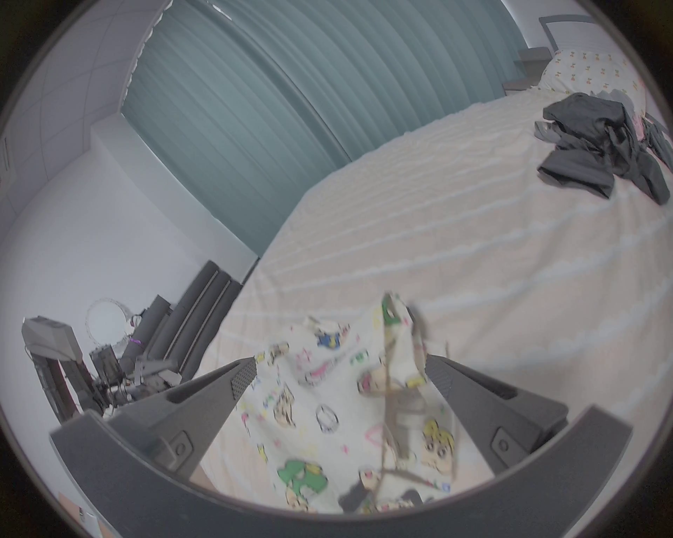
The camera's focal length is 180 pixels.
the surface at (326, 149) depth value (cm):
123.6
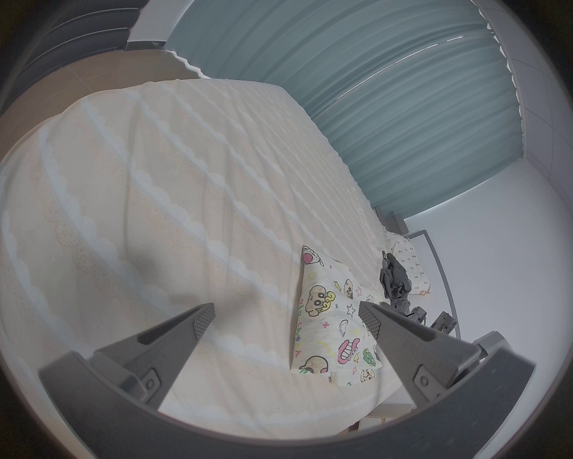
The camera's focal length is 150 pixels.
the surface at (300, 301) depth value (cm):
21.4
